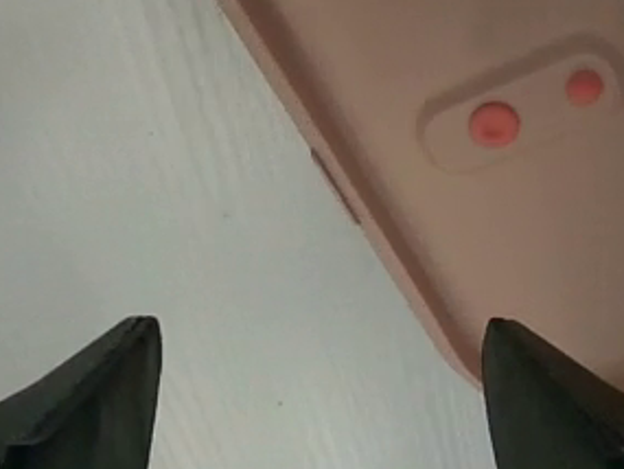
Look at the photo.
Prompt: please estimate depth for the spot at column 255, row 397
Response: It's about 26 centimeters away.

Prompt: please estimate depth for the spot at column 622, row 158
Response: It's about 19 centimeters away.

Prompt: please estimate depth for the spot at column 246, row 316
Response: It's about 25 centimeters away.

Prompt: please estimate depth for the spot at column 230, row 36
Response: It's about 20 centimeters away.

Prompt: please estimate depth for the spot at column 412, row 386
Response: It's about 25 centimeters away.

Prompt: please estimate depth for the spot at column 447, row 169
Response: It's about 20 centimeters away.

